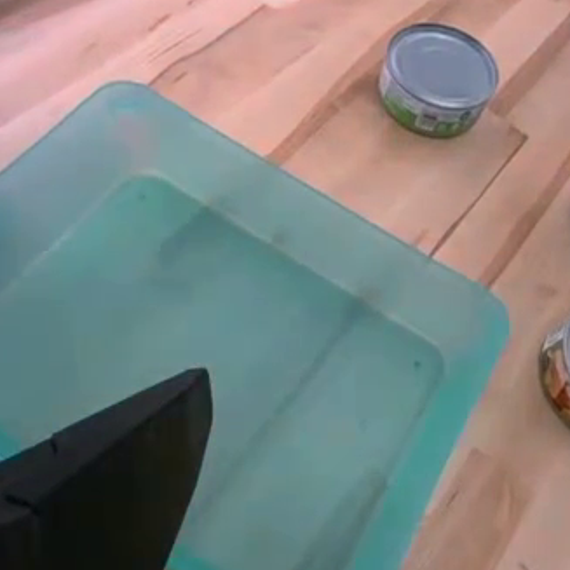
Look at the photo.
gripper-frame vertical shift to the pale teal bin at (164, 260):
Down: 4.3 cm.
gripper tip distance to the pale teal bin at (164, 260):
26.5 cm.
